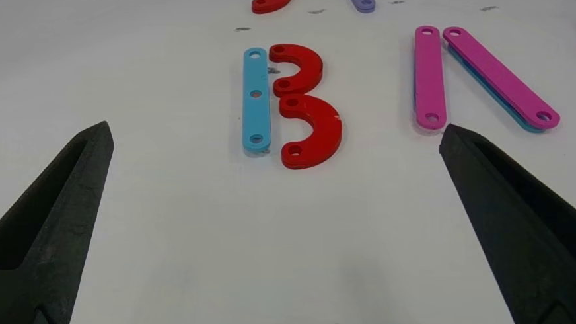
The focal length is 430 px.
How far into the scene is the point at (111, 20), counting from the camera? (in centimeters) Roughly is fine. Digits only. 44
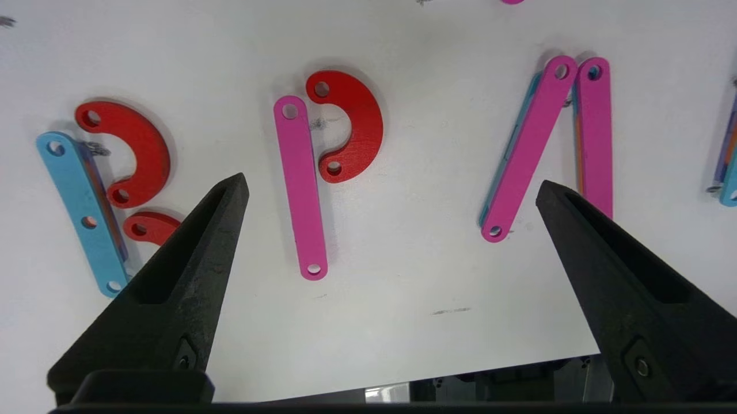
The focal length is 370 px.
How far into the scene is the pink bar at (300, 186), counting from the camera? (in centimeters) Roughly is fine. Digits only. 24
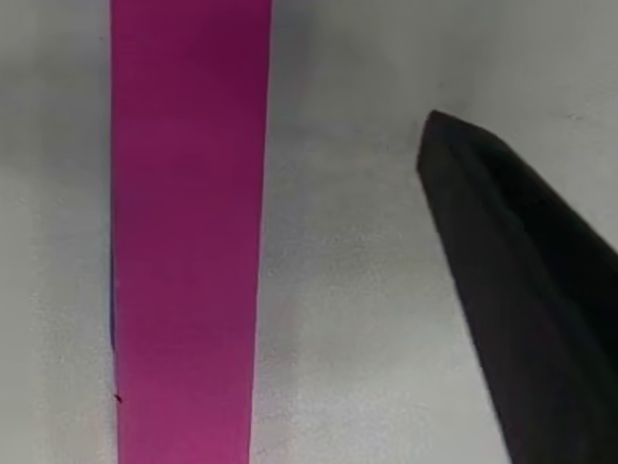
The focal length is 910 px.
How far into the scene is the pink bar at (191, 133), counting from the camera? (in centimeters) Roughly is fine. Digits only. 12
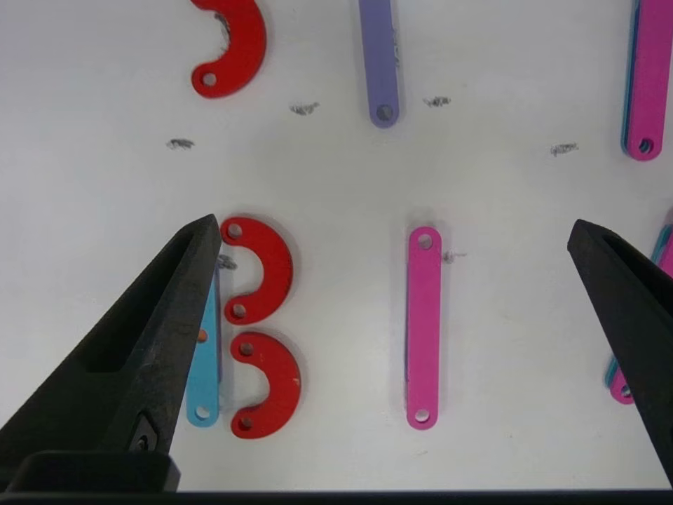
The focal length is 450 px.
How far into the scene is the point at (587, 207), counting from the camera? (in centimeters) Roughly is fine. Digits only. 28
